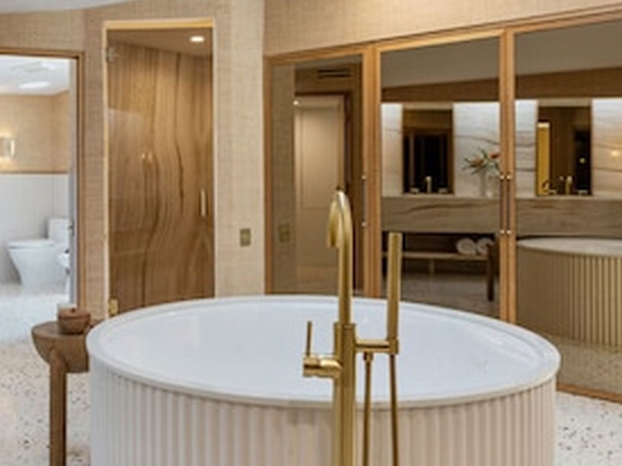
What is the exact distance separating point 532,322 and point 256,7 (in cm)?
251

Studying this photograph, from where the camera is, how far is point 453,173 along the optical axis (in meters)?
3.90

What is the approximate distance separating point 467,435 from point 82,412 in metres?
2.07

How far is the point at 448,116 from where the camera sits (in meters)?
3.91

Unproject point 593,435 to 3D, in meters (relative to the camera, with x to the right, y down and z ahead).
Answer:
(1.14, 0.84, 3.09)

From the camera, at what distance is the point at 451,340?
8.21ft

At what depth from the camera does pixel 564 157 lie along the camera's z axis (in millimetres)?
3614

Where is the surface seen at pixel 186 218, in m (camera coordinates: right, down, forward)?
(-0.90, -0.11, 4.68)

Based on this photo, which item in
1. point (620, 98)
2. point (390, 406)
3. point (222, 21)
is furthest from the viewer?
point (222, 21)

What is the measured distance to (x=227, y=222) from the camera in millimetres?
4199

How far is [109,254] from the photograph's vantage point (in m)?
4.33

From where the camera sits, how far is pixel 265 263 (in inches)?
173

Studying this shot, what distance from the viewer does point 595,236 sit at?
11.9 feet

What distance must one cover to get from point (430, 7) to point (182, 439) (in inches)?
118

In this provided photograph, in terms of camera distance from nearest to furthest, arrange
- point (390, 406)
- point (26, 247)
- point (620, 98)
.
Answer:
point (390, 406) < point (620, 98) < point (26, 247)

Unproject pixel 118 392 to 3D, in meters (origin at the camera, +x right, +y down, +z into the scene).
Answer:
(-0.50, 0.41, 1.68)

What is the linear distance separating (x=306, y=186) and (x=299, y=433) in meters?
2.97

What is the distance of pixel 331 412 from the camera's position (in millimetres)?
1473

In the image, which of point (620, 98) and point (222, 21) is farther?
point (222, 21)

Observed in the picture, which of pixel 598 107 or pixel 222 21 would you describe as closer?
pixel 598 107

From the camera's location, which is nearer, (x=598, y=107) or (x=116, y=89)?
(x=598, y=107)

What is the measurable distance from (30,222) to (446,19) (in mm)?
4667

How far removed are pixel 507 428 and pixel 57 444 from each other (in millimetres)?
1550
